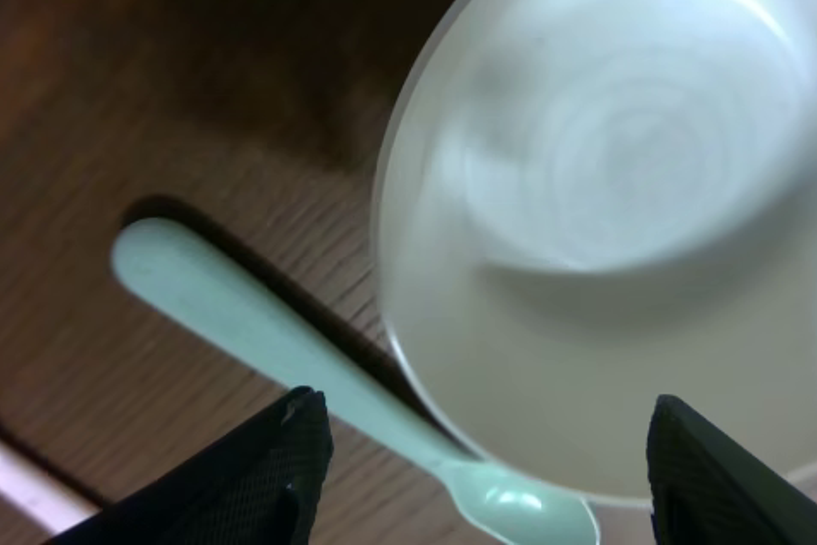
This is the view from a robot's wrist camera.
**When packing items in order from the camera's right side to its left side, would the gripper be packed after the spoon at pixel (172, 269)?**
No

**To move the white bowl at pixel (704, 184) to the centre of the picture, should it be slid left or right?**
Left

